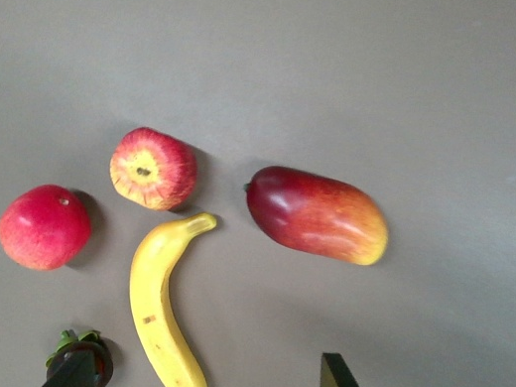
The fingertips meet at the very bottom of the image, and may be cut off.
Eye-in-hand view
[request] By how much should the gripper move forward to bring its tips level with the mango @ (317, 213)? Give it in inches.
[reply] The gripper's remaining advance to be level with the mango @ (317, 213) is 5.4 in.
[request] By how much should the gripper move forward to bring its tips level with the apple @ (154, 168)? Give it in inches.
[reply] The gripper's remaining advance to be level with the apple @ (154, 168) is 6.0 in.
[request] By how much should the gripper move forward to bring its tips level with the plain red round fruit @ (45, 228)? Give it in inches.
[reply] The gripper's remaining advance to be level with the plain red round fruit @ (45, 228) is 6.8 in.
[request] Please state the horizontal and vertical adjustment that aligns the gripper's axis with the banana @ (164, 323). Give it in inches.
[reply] The in-plane displacement from the gripper axis to the banana @ (164, 323) amounts to 2.1 in to the left and 1.7 in down.
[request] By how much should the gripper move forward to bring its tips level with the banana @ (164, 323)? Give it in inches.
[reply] The gripper's remaining advance to be level with the banana @ (164, 323) is 7.4 in.
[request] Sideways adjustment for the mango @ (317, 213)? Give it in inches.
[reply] The off-center distance of the mango @ (317, 213) from the gripper centerline is 3.0 in to the right.
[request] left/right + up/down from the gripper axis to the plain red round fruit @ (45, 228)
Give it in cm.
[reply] The in-plane displacement from the gripper axis to the plain red round fruit @ (45, 228) amounts to 15.1 cm to the left and 4.6 cm up.
